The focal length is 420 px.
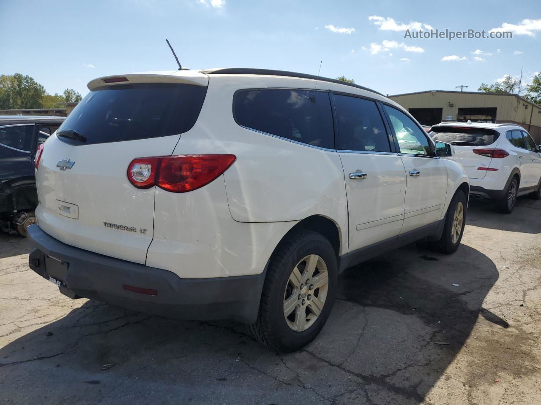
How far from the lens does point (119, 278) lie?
7.75 ft

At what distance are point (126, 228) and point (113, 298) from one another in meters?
0.43

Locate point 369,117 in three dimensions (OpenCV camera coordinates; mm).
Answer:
(907, -787, 3875)

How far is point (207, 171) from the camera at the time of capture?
2295 millimetres

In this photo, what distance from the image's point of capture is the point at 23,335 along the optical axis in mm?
3129

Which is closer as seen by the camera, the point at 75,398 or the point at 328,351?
the point at 75,398

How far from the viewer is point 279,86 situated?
2.97 metres

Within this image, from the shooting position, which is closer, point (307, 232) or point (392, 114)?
point (307, 232)

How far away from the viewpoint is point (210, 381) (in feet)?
8.55

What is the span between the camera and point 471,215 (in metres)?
8.45

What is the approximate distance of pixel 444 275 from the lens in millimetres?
4746

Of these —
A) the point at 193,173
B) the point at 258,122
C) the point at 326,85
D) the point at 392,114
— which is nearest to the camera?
the point at 193,173

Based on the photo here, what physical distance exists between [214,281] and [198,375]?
0.73 meters

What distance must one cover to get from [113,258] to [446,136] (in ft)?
24.9

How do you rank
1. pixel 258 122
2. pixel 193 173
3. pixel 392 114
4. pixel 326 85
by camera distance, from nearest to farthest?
pixel 193 173 < pixel 258 122 < pixel 326 85 < pixel 392 114

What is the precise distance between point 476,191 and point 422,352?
19.9 feet

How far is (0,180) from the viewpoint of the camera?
533 cm

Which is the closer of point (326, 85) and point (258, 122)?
point (258, 122)

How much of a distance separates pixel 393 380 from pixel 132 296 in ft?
5.56

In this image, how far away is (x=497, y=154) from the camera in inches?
313

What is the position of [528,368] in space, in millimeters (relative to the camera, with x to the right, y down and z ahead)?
(1767, 1134, 2883)

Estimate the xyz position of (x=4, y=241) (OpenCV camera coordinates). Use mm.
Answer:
(-3613, 526, 5734)

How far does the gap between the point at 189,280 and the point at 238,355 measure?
0.90 metres
